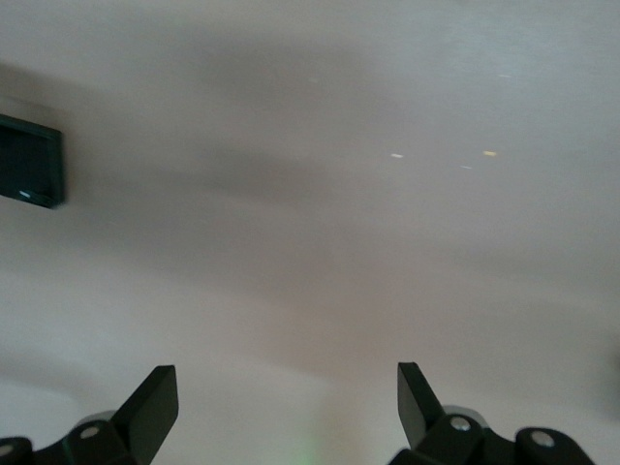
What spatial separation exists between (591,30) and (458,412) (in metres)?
0.427

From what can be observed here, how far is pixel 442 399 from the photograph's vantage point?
46.7 centimetres

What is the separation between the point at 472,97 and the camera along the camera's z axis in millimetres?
313

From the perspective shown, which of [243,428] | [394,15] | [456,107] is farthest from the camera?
[243,428]

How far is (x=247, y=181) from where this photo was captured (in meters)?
0.370

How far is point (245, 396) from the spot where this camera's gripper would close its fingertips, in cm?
38.8

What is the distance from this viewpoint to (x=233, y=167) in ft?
1.197

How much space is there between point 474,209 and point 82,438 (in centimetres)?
34.4

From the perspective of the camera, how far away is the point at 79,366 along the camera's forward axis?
0.522m

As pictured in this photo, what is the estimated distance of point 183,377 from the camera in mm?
505

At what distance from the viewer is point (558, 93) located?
304 millimetres

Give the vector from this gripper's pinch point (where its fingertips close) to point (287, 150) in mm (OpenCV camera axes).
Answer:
(-13, -138, 188)

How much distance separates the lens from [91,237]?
0.422m

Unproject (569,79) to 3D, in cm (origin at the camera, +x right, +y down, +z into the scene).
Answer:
(20.7, -12.4, 29.9)

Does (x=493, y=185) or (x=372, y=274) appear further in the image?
(x=372, y=274)

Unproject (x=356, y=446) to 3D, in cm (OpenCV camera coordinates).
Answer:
(6.1, 29.9, 52.5)

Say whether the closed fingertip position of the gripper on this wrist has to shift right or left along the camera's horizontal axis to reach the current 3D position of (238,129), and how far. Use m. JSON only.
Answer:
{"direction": "left", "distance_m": 0.058}

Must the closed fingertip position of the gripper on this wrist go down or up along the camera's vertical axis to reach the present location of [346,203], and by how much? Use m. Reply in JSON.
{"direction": "up", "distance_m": 0.089}

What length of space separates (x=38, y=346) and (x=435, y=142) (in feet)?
1.873

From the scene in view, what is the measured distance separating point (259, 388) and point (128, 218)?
0.274 meters

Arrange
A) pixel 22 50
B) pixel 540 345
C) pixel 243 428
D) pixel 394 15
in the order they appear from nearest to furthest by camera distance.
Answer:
1. pixel 394 15
2. pixel 22 50
3. pixel 540 345
4. pixel 243 428

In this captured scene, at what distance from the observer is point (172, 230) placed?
405mm

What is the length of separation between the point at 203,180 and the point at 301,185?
0.099 m

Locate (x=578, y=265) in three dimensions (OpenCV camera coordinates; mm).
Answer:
(264, 32, 368)

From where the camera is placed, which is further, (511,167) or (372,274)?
(372,274)

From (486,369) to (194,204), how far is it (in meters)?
0.382

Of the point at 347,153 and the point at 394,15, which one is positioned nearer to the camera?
the point at 394,15
